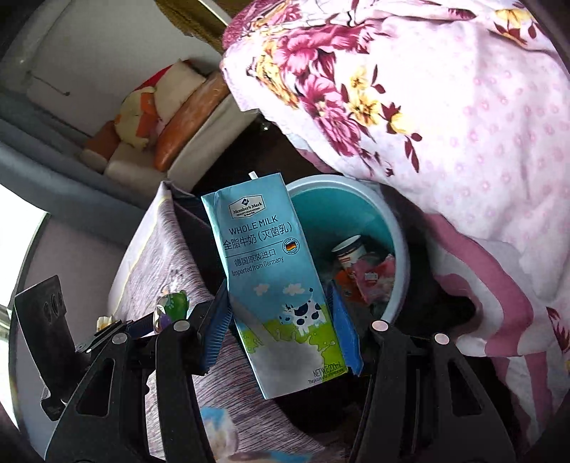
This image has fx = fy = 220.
Q: I'd like the distance from the camera to the spot at column 180, row 259.
a: 47.5 cm
b: 30.2 cm
A: b
Q: The spot at column 167, row 217 or the bin at column 342, row 207: which one is farther away from the camera?
a: the spot at column 167, row 217
b: the bin at column 342, row 207
A: a
Q: Tell me which of the spot at column 182, row 64 and the light blue milk carton at column 271, row 278 sits nearer to the lens.
a: the spot at column 182, row 64
b: the light blue milk carton at column 271, row 278
A: b
Q: Distance of the spot at column 277, row 140 from camera < 60 cm?
a: Yes
b: No
A: b
Q: What's the distance from my viewpoint to the spot at column 311, row 114?
a: 12.9 cm
b: 26.7 cm
c: 6.3 cm
A: b
Q: camera to the spot at column 158, row 210 distance pls
a: 41.7 cm
b: 62.9 cm
c: 142.6 cm
d: 94.7 cm
A: a
